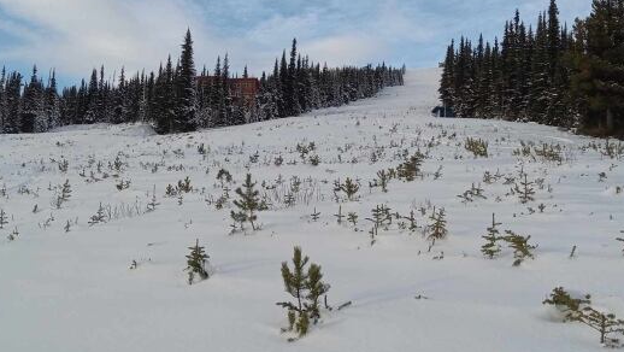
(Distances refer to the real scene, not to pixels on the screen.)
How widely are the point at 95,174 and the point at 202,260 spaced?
11811 mm

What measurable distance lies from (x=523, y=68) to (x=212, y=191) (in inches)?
2514

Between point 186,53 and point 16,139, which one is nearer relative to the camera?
point 16,139

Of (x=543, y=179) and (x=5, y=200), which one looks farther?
(x=5, y=200)

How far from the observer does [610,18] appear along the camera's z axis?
93.2 feet

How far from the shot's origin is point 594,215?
5.59 m

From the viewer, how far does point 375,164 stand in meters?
12.1

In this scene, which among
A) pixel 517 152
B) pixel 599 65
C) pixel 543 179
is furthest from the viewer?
pixel 599 65

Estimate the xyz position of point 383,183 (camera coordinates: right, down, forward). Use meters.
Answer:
(1.15, 0.12, 8.14)

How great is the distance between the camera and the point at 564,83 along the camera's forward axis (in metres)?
46.5

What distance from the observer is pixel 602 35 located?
2828 cm

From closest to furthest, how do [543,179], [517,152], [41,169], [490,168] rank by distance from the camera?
[543,179] < [490,168] < [517,152] < [41,169]

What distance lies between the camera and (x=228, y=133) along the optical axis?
90.6ft

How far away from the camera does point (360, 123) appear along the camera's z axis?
2640 centimetres

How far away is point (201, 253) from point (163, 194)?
225 inches

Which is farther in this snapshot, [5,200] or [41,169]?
[41,169]

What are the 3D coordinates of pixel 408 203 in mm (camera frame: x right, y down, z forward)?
(1348, 376, 7042)

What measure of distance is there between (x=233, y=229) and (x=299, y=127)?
2115 cm

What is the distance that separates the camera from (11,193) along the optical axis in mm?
11905

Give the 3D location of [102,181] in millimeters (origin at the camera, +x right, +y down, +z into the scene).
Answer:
(-5397, 141, 12566)

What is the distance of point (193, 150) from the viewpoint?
21.4m

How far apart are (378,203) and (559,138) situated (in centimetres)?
1721

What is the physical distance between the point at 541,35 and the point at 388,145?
165 ft
